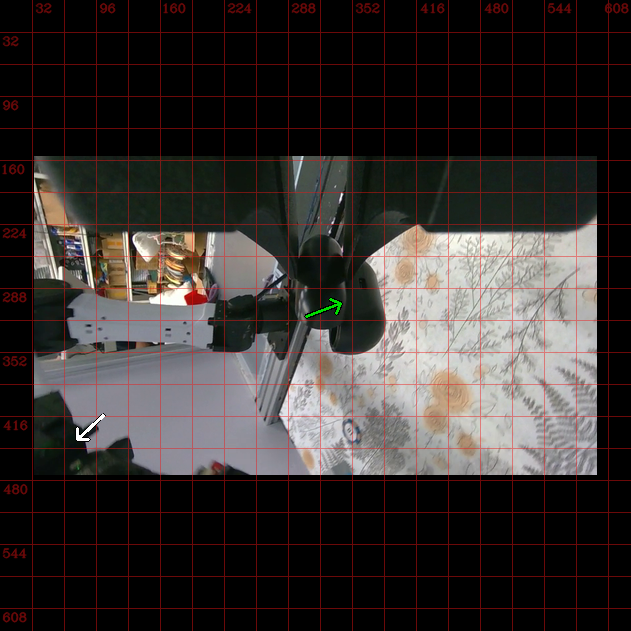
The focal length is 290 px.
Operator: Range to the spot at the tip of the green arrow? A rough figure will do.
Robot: That's 12 cm.
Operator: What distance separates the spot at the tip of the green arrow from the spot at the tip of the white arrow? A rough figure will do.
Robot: About 26 cm, straight-line.
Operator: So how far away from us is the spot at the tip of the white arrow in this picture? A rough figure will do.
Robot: The spot at the tip of the white arrow sits about 23 cm away.
